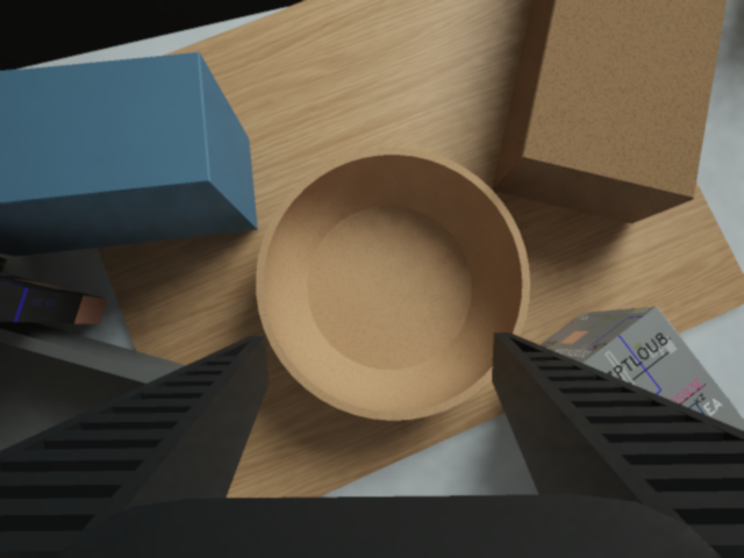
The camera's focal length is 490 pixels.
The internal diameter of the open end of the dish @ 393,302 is 13.9 cm.
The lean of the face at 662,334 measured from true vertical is 90 deg.
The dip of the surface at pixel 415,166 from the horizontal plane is 77 deg.
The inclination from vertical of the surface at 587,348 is 0 deg.
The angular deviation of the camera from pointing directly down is 6 deg.
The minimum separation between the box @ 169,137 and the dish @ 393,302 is 1.6 cm.
